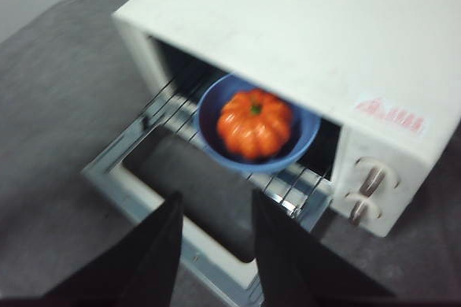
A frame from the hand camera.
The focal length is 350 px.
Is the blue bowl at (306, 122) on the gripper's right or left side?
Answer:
Right.
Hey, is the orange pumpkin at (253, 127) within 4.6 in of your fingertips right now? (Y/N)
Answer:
N.
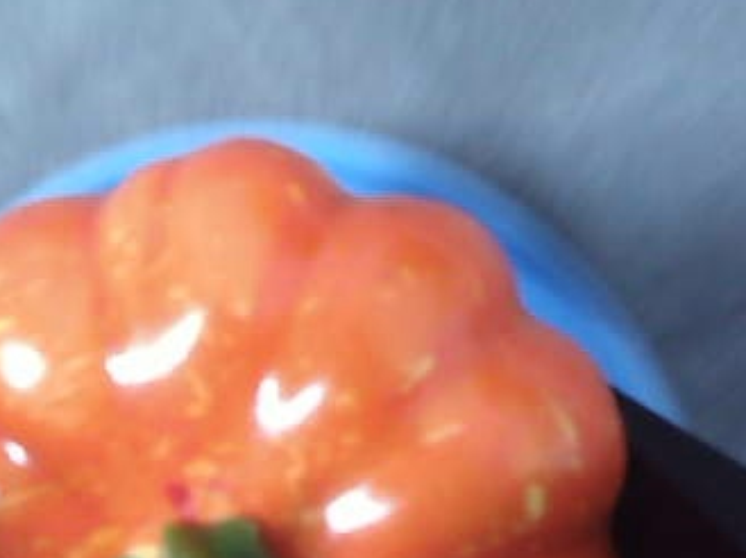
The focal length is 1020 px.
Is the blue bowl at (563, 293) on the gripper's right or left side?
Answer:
Right.
